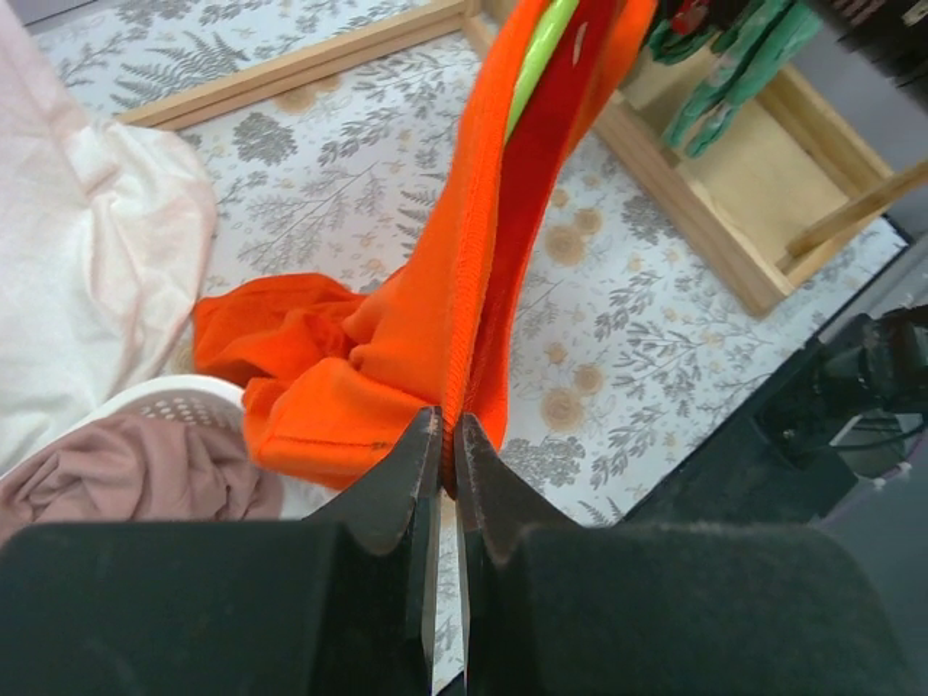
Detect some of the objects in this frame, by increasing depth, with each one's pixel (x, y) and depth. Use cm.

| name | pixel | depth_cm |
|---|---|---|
| mauve cloth | [121, 467] | 36.4 |
| white basket | [192, 399] | 40.1 |
| white cloth | [106, 226] | 45.9 |
| wooden tray | [790, 181] | 65.8 |

